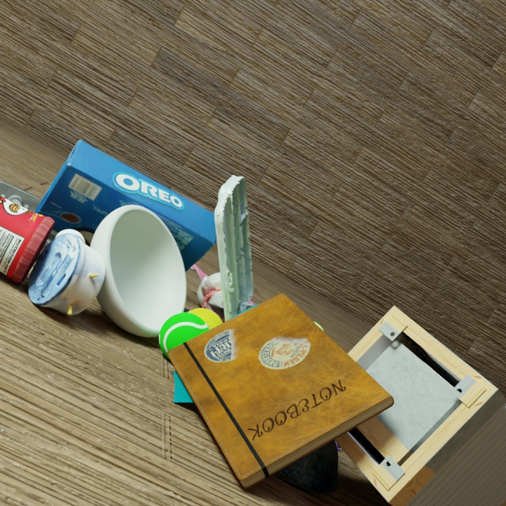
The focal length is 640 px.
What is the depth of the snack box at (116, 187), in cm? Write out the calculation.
Endpoints: (55, 176), (202, 257)
Real span ≈ 25.2 cm
Apparent span = √((202 − 55)² + (257 − 176)²) = 168 px
Distance from the camera = focal length × real span / apparent span = 640 × 25.2 / 168 = 96.0 cm
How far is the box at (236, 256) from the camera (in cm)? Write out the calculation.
Endpoints: (228, 179), (238, 314)
Real span ≈ 19.9 cm
Apparent span = √((238 − 228)² + (314 − 179)²) = 135 px
Distance from the camera = focal length × real span / apparent span = 640 × 19.9 / 135 = 94.3 cm
